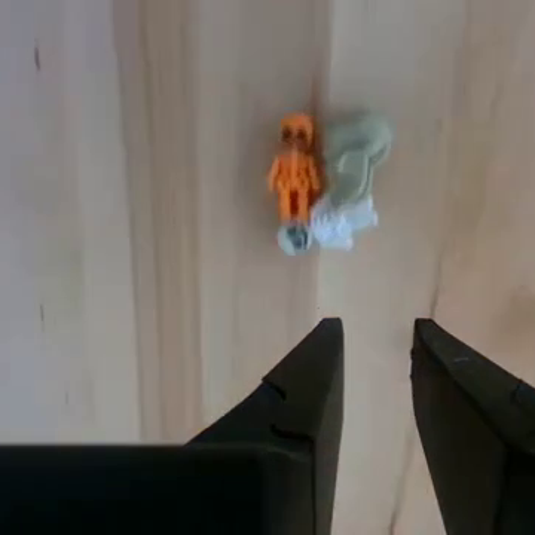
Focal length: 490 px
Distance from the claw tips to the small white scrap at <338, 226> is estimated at 6.4cm.
